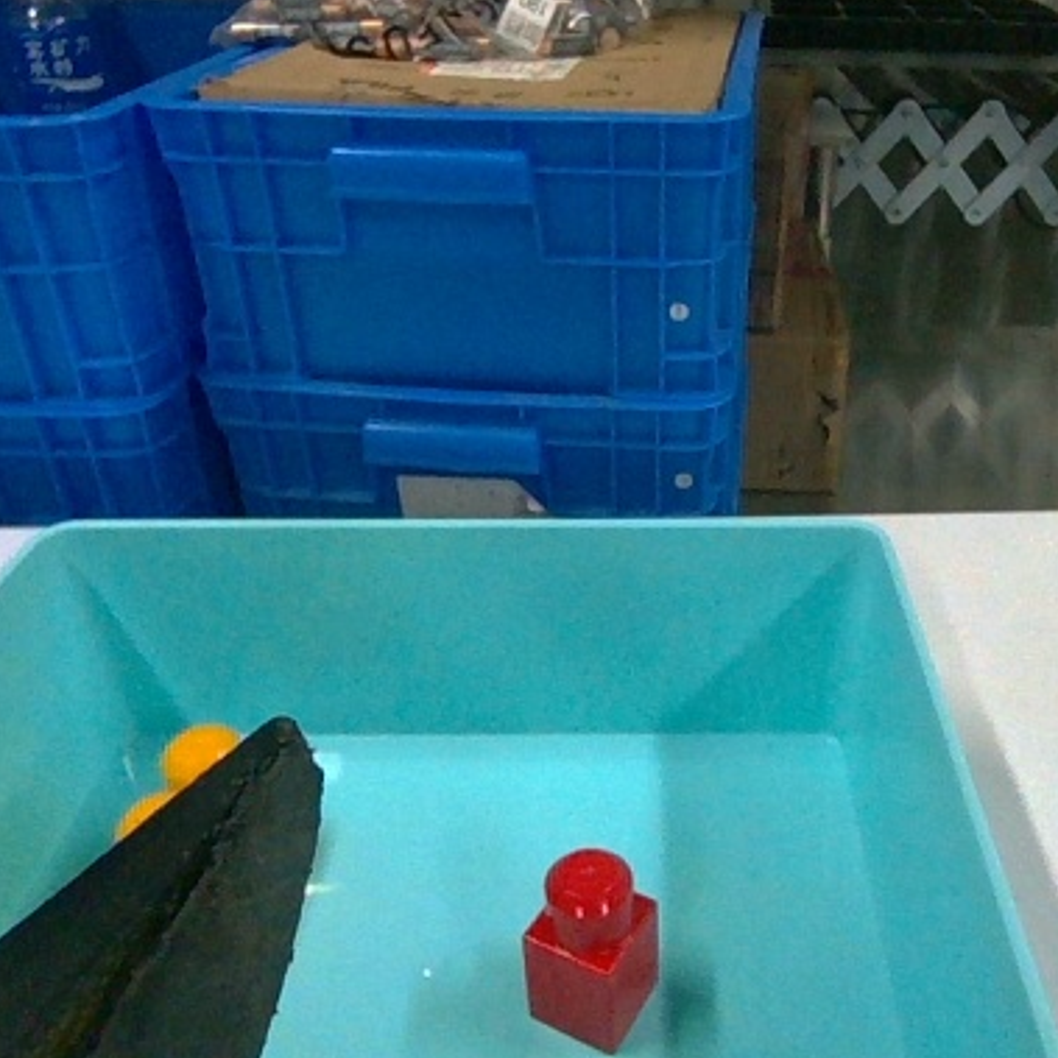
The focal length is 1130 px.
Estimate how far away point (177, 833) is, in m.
0.081
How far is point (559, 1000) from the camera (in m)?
0.339
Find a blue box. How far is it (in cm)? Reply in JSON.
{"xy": [704, 702], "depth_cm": 45.2}
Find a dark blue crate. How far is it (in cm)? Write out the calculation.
Position in the image: (475, 249)
Opposite edges: (195, 251), (751, 204)
Apparent size = √((751 - 195)² + (251 - 204)²) = 558 px
Actual size ≈ 31.1 cm
Depth = focal length · actual size / apparent size = 1130 · 31.1 / 558 = 63.0 cm
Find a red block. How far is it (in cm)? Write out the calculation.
Position in the image: (593, 939)
Opposite edges: (535, 924), (658, 971)
Apparent size = √((658 - 535)² + (971 - 924)²) = 132 px
Actual size ≈ 4.1 cm
Depth = focal length · actual size / apparent size = 1130 · 4.1 / 132 = 35.1 cm
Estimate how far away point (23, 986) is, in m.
0.068
